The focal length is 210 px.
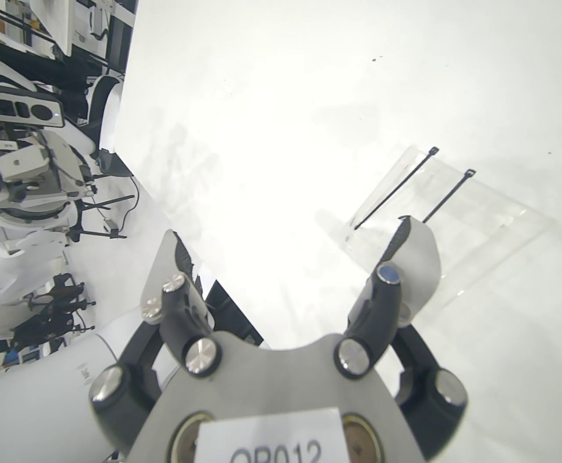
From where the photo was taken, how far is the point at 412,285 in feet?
0.247

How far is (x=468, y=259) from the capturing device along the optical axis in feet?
0.545

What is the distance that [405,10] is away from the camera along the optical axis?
17.4 centimetres

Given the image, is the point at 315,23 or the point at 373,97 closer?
the point at 373,97

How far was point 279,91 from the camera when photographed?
0.820 ft

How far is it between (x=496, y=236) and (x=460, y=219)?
26mm

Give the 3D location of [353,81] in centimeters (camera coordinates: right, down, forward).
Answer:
(7.0, -14.5, 20.3)

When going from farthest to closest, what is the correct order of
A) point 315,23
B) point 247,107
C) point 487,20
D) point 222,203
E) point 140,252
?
point 140,252 > point 222,203 > point 247,107 > point 315,23 > point 487,20

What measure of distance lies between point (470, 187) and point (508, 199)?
0.025 m

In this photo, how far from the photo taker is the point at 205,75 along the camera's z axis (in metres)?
0.321

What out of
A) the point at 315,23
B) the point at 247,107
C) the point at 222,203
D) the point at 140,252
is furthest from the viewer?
the point at 140,252

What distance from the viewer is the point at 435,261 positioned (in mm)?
80

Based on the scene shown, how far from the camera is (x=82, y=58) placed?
1.621 metres

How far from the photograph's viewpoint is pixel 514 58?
14.3 centimetres

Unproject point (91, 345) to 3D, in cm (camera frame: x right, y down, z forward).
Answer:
(-36.7, 23.3, 36.3)

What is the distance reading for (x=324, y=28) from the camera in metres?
0.214

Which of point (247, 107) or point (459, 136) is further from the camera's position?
point (247, 107)

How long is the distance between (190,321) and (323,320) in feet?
0.684

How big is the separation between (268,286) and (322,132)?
21.2 cm

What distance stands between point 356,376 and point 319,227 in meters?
0.187

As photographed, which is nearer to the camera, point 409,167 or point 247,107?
point 409,167

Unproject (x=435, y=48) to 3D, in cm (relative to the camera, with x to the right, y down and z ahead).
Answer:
(12.7, -14.7, 16.6)

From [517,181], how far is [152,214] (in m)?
2.395
